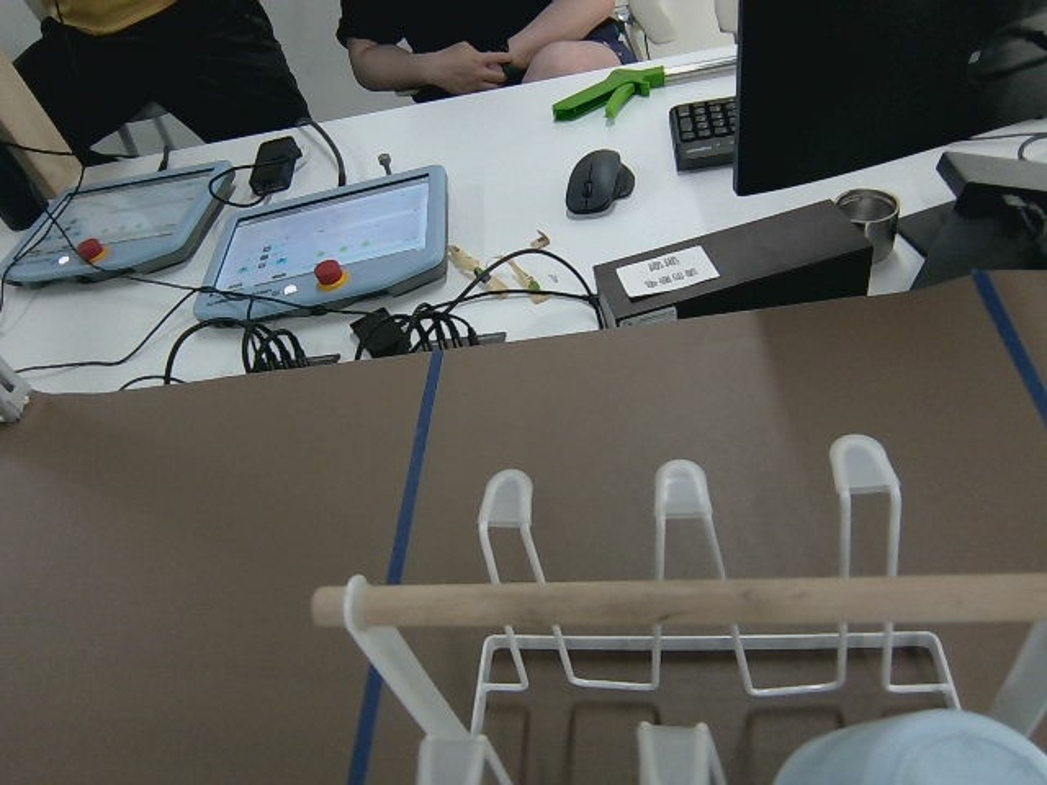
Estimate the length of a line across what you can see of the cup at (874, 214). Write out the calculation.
Physical size ≈ 6.3 cm
Edge pixels: (858, 188), (892, 243)
Apparent size = sqrt((892 - 858)^2 + (243 - 188)^2) = 65 px
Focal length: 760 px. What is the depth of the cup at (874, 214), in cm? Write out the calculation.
Depth = focal length * physical size / apparent size = 760 * 6.3 / 65 = 73.7 cm
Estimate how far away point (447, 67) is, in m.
1.387
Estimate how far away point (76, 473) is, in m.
0.596
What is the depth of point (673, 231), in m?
0.815
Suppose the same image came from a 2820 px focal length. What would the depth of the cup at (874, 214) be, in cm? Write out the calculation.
Depth = focal length * physical size / apparent size = 2820 * 6.3 / 65 = 273.3 cm
